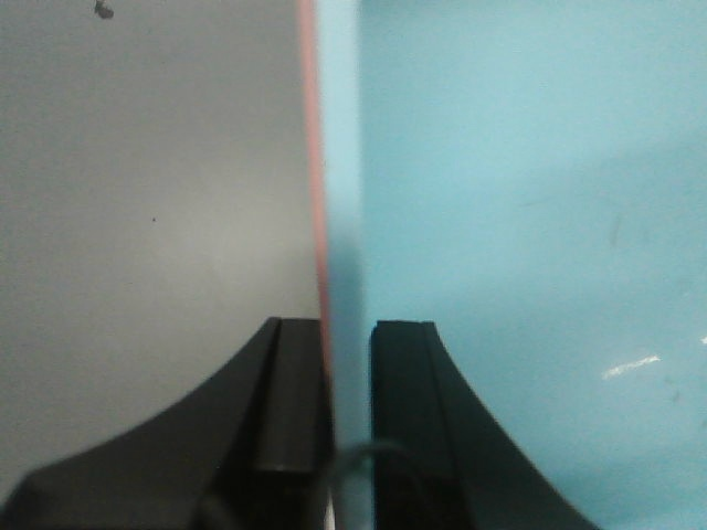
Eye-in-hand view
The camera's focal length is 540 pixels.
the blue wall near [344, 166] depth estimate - 8.9 cm.
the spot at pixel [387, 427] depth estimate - 8.0 cm.
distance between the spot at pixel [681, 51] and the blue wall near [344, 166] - 15.6 cm.
